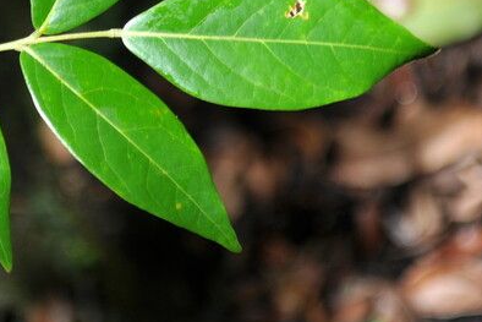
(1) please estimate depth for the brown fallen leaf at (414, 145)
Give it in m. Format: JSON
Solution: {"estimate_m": 0.614}
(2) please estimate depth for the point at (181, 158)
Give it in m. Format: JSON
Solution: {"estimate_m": 0.292}
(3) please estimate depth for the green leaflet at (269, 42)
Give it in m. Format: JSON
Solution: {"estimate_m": 0.291}
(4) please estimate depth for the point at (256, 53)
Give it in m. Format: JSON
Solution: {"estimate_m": 0.292}
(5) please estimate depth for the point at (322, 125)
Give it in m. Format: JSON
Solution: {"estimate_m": 0.645}
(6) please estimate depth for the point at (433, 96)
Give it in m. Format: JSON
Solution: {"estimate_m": 0.631}
